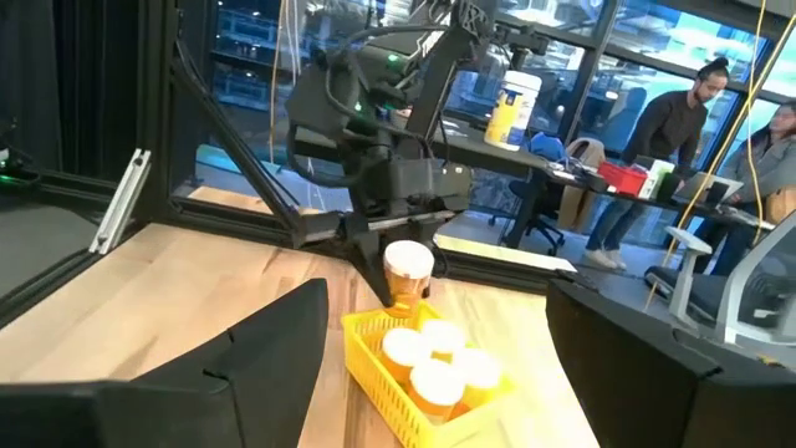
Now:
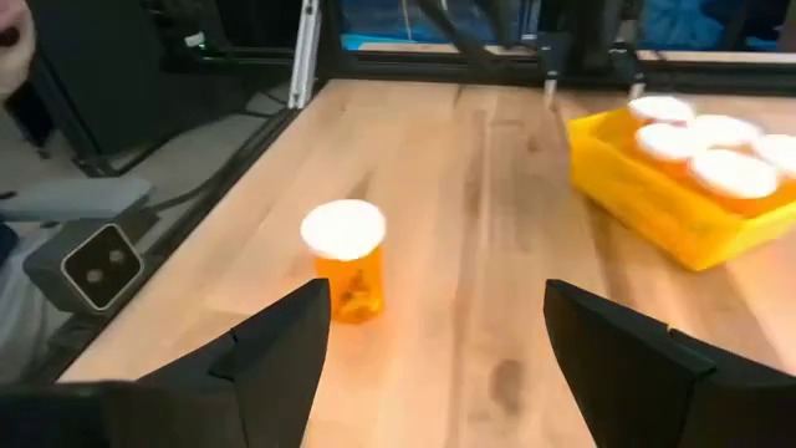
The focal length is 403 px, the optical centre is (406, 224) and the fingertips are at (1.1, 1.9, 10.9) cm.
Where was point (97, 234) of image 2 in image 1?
out of view
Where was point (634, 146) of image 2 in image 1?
[382, 347]
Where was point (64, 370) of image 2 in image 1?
out of view
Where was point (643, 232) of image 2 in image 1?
[385, 418]
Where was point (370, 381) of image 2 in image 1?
out of view
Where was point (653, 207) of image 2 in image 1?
[390, 400]
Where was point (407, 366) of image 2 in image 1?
out of view
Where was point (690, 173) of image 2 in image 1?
[411, 379]
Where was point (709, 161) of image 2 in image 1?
[425, 369]
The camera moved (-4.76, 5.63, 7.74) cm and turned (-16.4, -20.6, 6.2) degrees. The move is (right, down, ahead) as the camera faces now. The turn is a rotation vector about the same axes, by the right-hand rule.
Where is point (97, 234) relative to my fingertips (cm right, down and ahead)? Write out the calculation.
Same point in image 1: out of view, so can't triangulate
Depth by eye: about 24.6 cm
Right of the camera: about -19.1 cm
Down from the camera: about 0.6 cm
Offset = (right, down, depth) - fingertips = (-19.1, 0.6, 24.6) - (1.1, 1.9, 10.9) = (-20.2, -1.3, 13.7) cm
Would closing now pinch that exact spot? no
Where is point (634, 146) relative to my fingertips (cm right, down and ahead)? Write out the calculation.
Same point in image 1: (382, 347)
Lens distortion: small
Without the rotation = (382, 347) rotated by (16.4, 20.6, -6.2) degrees = (537, 224)
Parallax in x = 537 - 634 = -97 px
Pixels from centre = 537 - 406 = 131 px
Depth = (focal length * move right - pixels from centre * move ahead) / parallax = (403 * (-4.76) - 131 * 7.74) / (-97) = (-1918.28 - 1013.94) / (-97) = -2932.22 / (-97) = 30.2 cm
Right of the camera: about 17.3 cm
Down from the camera: about -5.9 cm
Offset = (right, down, depth) - fingertips = (17.3, -5.9, 30.2) - (1.1, 1.9, 10.9) = (16.2, -7.8, 19.3) cm
Would closing now pinch that exact spot? no
